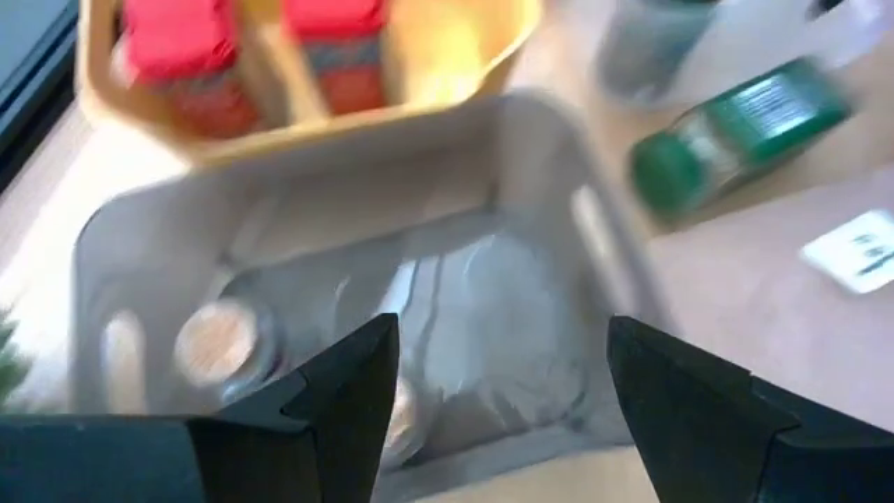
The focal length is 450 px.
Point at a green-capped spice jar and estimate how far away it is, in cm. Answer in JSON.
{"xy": [756, 125], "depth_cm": 22.0}
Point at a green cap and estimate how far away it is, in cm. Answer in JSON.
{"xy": [668, 173], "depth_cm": 22.1}
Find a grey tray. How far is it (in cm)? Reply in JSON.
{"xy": [439, 218], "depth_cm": 25.3}
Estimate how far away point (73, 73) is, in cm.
28.5
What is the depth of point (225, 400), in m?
0.18
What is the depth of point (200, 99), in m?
0.21
